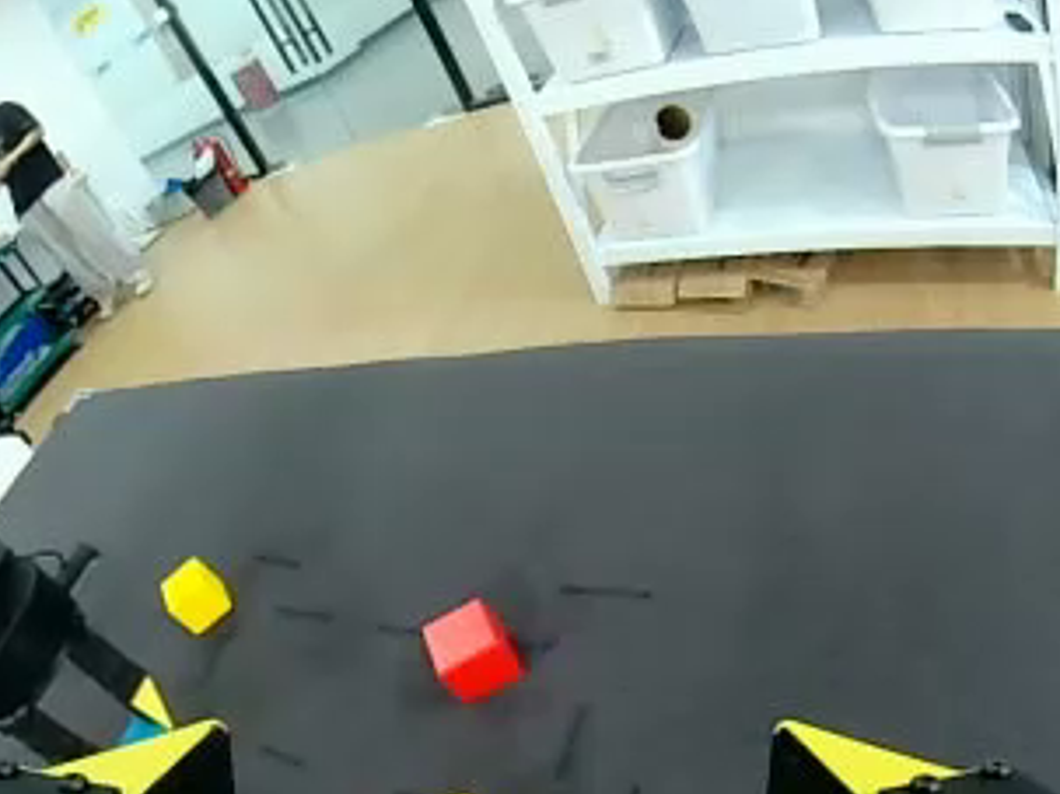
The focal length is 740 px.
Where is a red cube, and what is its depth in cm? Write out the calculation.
Location: (470, 648)
Edges: (453, 614), (492, 692)
Span in the image = √((492 - 453)² + (692 - 614)²) = 87 px
Physical span ≈ 3.9 cm
Depth = focal length · physical span / span in the image = 740 · 3.9 / 87 = 33.2 cm
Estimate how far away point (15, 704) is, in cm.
24.7
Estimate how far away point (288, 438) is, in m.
0.544
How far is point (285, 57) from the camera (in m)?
3.526
